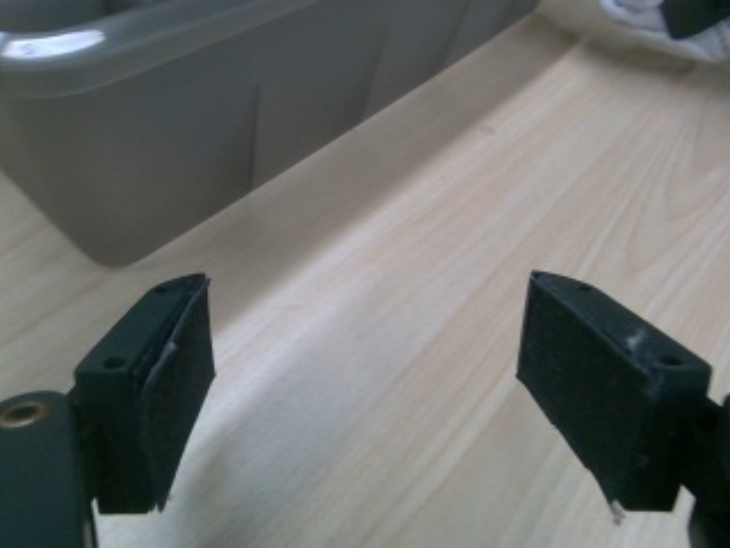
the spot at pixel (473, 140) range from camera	9 in
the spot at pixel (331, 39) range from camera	6 in
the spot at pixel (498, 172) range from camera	8 in
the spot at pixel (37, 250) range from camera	6 in
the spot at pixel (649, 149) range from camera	9 in
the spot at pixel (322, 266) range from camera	7 in
